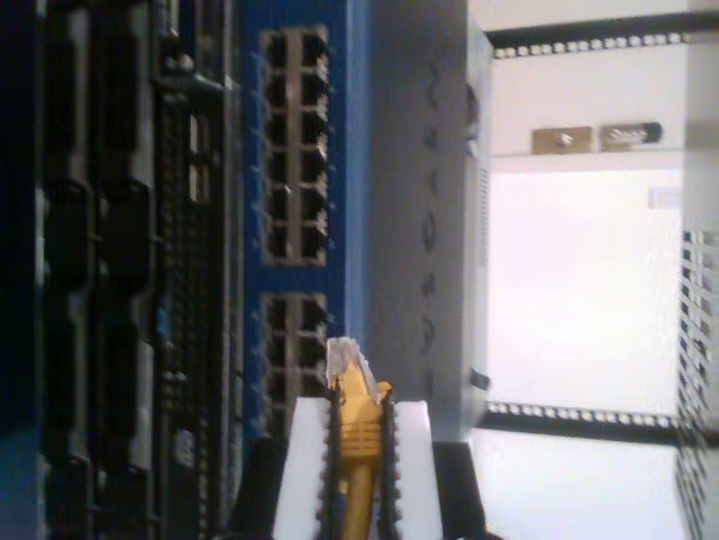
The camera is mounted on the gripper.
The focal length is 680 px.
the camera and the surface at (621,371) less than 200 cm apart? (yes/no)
yes
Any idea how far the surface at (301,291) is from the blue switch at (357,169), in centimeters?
5.1 cm
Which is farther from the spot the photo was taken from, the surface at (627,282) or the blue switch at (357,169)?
the surface at (627,282)
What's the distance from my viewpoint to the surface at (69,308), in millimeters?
274 mm
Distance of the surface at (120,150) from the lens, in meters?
0.267 m
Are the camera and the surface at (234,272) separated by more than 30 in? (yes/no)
no
